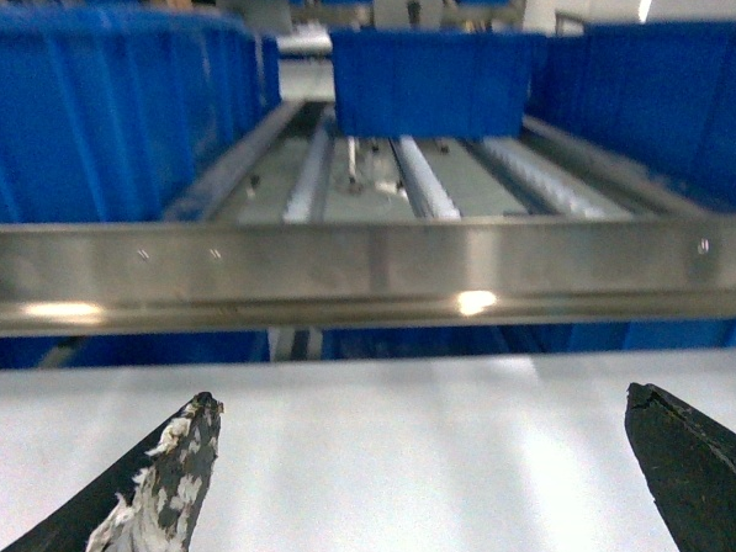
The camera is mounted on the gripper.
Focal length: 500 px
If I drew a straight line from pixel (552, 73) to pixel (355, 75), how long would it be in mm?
374 mm
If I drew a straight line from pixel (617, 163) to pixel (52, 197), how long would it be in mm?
604 mm
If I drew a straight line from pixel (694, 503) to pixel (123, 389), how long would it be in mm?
501 mm
